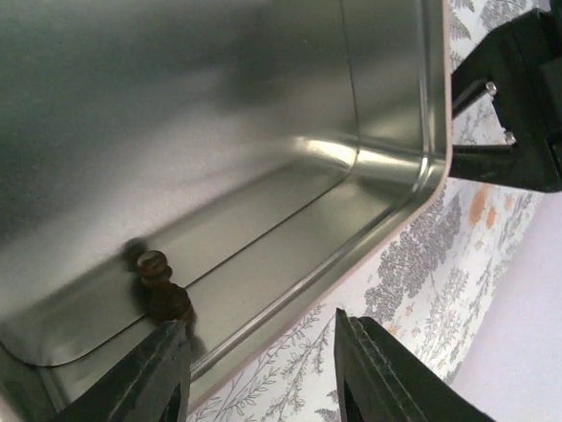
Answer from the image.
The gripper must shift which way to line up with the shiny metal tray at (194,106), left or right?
left
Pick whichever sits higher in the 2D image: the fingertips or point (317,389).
the fingertips
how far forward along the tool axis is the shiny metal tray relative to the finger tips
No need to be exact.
9 cm
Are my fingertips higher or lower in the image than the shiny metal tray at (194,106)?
lower
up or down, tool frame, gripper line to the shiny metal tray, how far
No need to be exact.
up: 3 cm
